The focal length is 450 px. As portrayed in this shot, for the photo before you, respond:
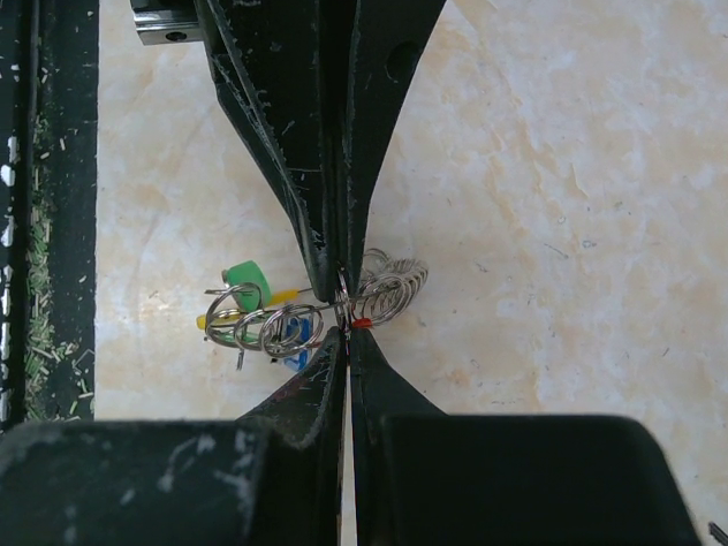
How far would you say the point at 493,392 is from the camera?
0.28 metres

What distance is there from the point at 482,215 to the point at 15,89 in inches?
11.30

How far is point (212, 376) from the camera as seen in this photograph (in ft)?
0.83

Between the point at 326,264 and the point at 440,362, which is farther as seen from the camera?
the point at 440,362

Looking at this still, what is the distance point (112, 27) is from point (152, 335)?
0.616ft

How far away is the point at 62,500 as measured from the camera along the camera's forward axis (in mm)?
30

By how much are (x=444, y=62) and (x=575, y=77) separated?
9.9 cm

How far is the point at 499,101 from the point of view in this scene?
0.31m

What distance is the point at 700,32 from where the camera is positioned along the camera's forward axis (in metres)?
0.35

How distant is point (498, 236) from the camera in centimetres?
29.5

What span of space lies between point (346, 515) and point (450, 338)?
0.642ft

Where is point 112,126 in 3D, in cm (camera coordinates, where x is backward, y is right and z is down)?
(-26.3, -14.7, -8.6)

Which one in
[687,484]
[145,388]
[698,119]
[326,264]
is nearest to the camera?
[326,264]

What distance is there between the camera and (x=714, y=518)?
11.61 inches

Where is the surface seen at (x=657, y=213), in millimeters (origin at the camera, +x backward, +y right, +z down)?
(-319, 209, -42)

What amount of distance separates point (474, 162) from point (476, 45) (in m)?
0.09

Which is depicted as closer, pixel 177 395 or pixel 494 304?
pixel 177 395

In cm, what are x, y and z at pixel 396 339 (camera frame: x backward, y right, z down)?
(-27.4, 2.0, 4.0)

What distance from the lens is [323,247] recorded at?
0.13 m

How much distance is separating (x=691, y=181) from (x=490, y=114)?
16.2cm

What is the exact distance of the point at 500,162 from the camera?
0.994 feet

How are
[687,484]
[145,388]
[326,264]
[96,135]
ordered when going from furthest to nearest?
[687,484] > [96,135] > [145,388] > [326,264]

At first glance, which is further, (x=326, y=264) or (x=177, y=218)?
(x=177, y=218)
